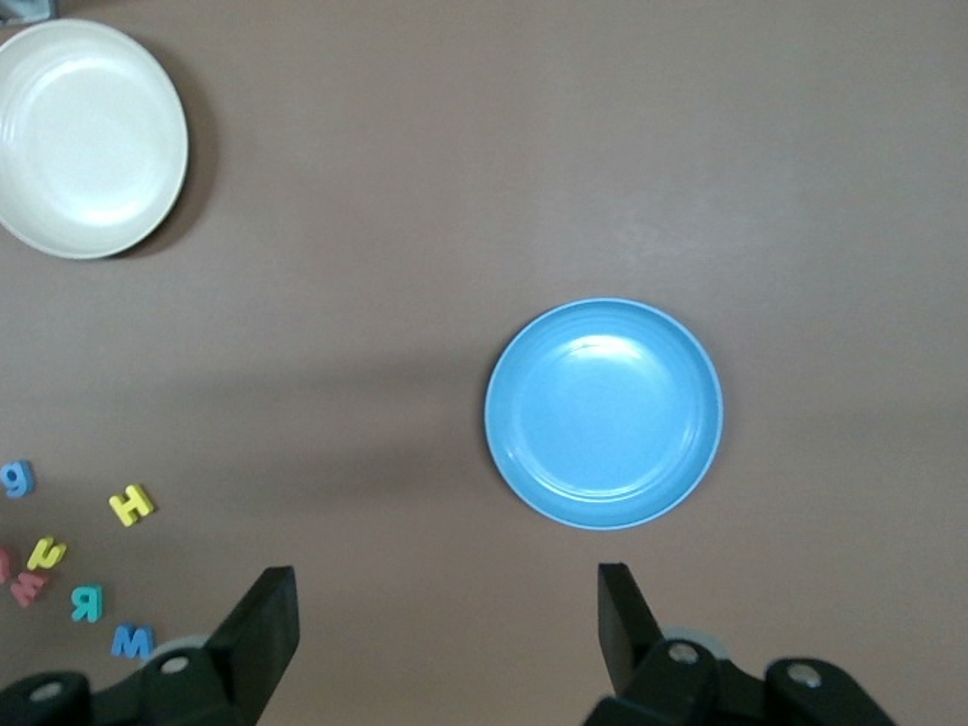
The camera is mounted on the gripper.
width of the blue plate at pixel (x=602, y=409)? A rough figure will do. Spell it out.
twenty centimetres
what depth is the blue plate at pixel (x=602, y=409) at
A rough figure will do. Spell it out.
fifty-one centimetres
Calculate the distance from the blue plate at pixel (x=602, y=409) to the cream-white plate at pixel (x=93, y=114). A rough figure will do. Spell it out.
fifty-two centimetres
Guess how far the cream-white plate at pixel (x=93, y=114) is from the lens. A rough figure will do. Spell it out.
fifty-two centimetres
